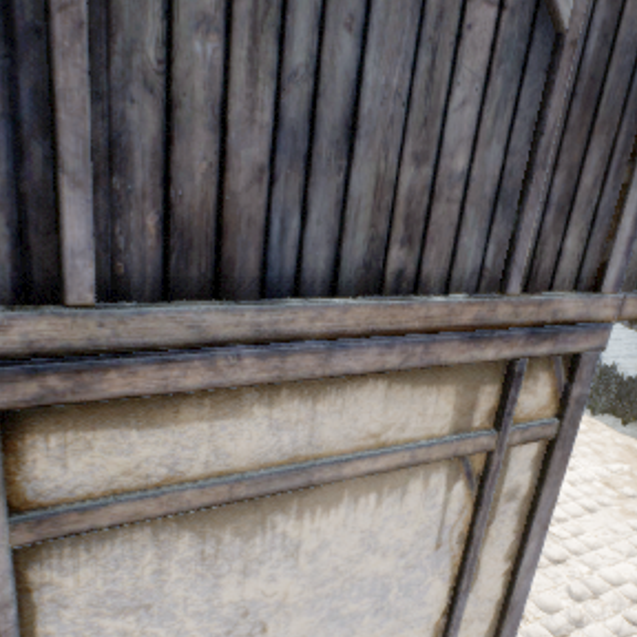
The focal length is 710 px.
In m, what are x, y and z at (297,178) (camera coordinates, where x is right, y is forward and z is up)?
(-0.04, 2.30, 0.41)

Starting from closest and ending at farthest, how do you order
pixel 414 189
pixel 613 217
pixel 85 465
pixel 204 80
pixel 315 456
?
pixel 204 80 < pixel 85 465 < pixel 414 189 < pixel 315 456 < pixel 613 217

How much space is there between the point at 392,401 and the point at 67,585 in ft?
4.20

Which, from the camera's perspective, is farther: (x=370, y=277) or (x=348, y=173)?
(x=370, y=277)

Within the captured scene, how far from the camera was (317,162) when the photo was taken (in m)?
2.31

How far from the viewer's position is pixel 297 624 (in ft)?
9.63

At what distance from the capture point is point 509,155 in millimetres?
2643

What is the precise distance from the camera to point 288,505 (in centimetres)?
268

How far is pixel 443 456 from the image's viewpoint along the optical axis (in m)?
2.95

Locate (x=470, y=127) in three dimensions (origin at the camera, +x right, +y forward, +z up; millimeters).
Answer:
(540, 2521, 648)

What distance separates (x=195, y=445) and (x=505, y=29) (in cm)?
172

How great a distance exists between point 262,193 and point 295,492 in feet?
3.63

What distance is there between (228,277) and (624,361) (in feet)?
36.9

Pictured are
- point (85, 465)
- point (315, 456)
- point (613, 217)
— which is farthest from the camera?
point (613, 217)

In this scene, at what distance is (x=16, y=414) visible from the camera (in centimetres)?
212

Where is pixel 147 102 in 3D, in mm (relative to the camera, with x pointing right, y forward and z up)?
(-414, 2045, 533)

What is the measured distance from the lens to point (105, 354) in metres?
2.15

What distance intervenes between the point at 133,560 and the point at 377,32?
6.10ft

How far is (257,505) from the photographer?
2617 millimetres

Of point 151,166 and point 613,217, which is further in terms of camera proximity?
point 613,217

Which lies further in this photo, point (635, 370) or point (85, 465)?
point (635, 370)

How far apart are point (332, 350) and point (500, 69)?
1.12 metres

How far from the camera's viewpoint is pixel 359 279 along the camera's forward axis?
2523mm
